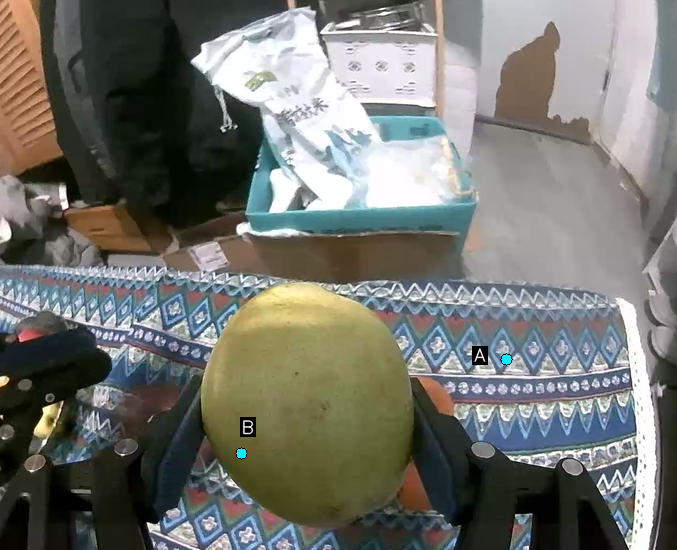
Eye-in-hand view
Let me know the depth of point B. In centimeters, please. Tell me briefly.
8.1 centimetres or so.
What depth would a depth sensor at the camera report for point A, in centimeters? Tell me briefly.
It's roughly 29.9 centimetres from the lens.
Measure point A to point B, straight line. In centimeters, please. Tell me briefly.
29.6 centimetres or so.
